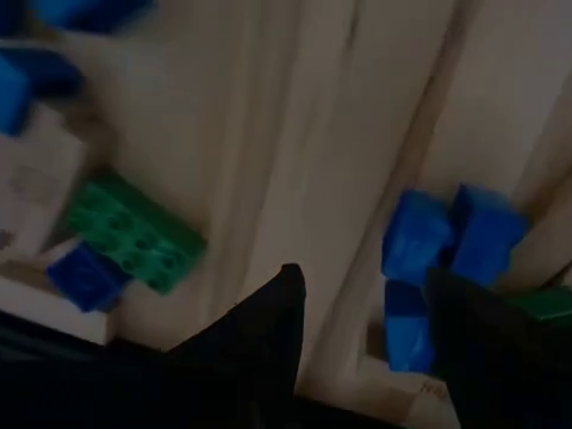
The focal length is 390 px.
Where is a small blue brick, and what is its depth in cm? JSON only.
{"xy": [87, 275], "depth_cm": 20.6}
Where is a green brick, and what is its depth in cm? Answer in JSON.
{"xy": [126, 227], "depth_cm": 19.4}
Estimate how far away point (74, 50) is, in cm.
18.4
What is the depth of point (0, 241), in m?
0.213
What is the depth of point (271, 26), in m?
0.168
